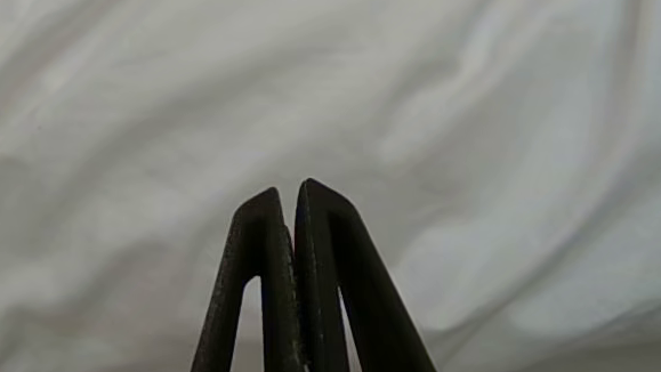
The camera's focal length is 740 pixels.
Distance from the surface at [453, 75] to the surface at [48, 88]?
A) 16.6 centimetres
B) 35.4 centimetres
A
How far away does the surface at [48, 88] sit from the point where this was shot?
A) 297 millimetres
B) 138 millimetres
A
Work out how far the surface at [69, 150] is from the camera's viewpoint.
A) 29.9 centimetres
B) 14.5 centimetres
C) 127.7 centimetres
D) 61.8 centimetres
A
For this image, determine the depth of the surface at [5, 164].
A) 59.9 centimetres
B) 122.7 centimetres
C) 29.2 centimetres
C
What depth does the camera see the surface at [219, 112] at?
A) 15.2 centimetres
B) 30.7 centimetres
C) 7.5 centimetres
B
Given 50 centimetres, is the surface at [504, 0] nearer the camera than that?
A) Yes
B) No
A
